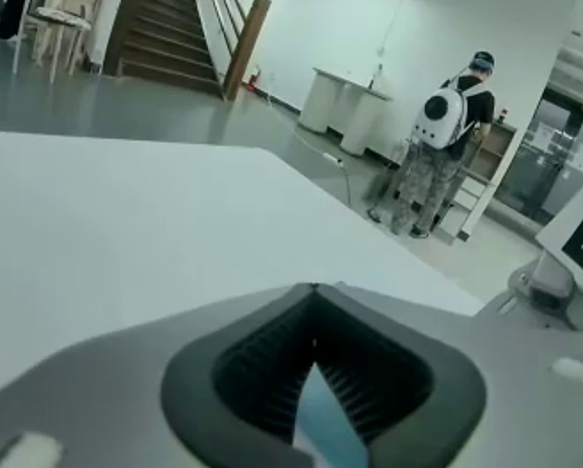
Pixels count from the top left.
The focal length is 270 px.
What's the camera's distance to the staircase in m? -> 2.49 metres
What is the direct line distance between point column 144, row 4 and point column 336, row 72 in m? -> 2.70 metres
